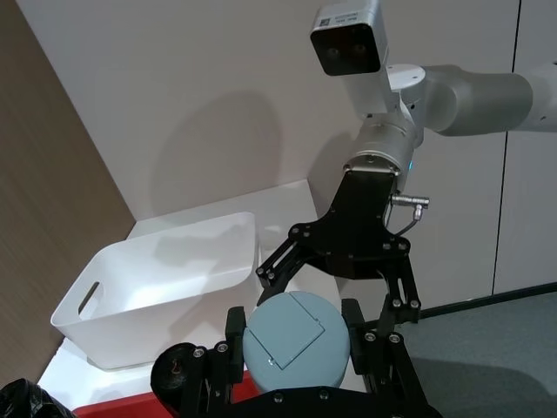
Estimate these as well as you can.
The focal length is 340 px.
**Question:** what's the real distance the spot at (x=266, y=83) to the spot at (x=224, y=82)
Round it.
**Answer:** 0.10 meters

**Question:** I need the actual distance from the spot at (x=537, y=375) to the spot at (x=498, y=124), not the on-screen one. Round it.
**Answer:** 1.05 meters

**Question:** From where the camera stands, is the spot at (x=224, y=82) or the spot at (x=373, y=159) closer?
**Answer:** the spot at (x=373, y=159)

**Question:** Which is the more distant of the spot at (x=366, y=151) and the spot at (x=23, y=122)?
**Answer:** the spot at (x=23, y=122)

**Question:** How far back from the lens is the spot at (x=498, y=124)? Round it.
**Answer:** 0.38 meters

